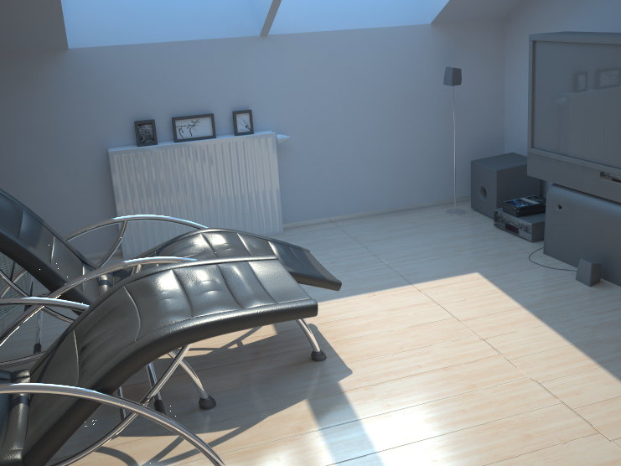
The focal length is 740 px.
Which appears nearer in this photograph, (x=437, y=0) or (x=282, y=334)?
(x=282, y=334)

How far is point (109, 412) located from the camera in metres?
3.43

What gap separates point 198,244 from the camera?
398cm

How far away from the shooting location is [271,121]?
18.5 feet

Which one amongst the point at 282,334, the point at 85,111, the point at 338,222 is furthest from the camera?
the point at 338,222

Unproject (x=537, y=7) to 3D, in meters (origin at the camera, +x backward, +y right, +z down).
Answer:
(-5.54, 1.73, -1.72)

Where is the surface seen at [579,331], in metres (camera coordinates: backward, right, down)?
(-3.84, 1.41, 0.51)

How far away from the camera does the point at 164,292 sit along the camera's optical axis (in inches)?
115

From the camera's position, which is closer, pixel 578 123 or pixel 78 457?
pixel 78 457

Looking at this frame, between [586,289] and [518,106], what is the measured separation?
7.08ft

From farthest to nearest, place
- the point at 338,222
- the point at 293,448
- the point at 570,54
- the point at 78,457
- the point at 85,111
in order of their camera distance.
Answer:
the point at 338,222
the point at 85,111
the point at 570,54
the point at 293,448
the point at 78,457

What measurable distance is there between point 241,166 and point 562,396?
3052 millimetres

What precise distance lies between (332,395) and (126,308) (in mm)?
1055

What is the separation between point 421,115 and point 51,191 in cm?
288

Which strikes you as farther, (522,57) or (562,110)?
(522,57)

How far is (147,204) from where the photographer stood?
541 centimetres

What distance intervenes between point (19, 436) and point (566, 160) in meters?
3.51

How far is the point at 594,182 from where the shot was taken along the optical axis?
14.6ft

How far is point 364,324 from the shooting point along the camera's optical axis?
13.5 ft

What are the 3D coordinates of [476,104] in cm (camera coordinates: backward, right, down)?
(-612, 139, -108)

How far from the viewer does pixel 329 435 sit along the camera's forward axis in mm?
3111

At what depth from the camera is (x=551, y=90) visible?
185 inches

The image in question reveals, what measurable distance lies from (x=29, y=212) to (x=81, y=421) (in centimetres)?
165
